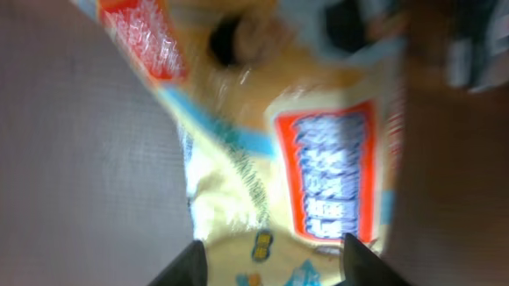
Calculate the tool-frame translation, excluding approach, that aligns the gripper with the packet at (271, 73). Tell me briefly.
Shift 0.002 metres right and 0.051 metres up.
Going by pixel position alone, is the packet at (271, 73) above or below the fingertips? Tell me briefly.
The packet at (271, 73) appears above the fingertips in the picture.
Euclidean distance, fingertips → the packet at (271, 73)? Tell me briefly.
That's about 0.086 metres.
